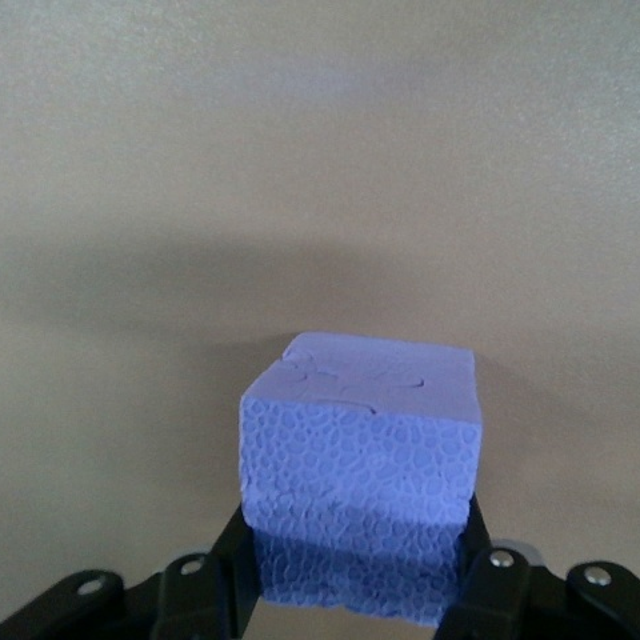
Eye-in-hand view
Quick check: width of the purple block near (360, 427)? 5.8 cm or so.
What's the camera's distance to the purple block near (360, 427)? 12.4 cm.
